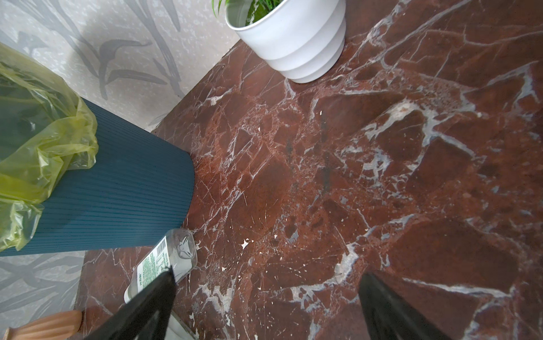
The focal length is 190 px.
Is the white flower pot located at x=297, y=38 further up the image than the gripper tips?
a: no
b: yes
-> b
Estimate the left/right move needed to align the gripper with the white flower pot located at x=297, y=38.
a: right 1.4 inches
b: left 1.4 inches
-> a
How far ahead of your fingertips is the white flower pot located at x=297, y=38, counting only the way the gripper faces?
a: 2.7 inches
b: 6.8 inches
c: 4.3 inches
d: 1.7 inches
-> b
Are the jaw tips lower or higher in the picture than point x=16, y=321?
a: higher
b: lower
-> a
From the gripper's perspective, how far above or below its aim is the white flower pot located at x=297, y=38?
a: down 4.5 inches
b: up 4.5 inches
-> b
